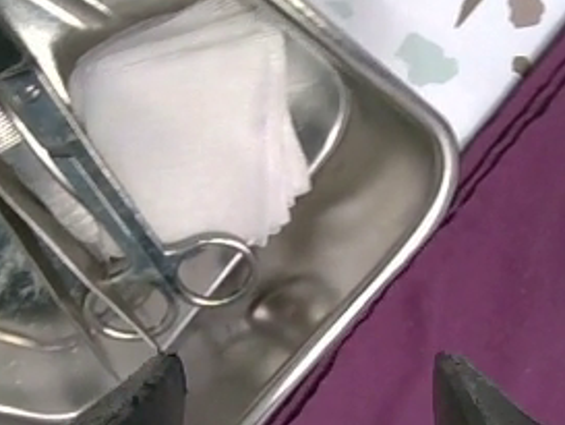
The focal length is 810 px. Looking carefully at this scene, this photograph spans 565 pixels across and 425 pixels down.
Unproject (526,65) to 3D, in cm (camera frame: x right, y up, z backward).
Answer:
(8.1, 4.9, -26.3)

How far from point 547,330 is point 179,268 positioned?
20.1 cm

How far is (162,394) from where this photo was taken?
0.425 ft

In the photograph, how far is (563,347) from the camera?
0.380 metres

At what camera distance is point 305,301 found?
236 millimetres

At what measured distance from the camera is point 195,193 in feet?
0.711

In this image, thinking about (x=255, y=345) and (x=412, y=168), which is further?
(x=255, y=345)

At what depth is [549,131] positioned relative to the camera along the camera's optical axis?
278mm

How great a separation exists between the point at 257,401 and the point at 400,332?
0.095m

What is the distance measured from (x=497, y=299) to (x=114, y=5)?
0.671 ft

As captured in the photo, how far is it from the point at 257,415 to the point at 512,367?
177 mm

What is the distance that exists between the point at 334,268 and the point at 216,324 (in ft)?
0.151

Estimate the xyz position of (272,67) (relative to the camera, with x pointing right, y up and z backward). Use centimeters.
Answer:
(-0.2, 3.6, -20.4)

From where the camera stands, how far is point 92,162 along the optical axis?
20.2cm

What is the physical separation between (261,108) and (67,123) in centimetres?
4.8

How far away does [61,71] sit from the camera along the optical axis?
0.637 feet

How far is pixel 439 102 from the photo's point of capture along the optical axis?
0.255 m

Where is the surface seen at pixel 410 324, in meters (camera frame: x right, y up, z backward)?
(0.050, -0.043, -0.310)

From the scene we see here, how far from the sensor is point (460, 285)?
31.0cm
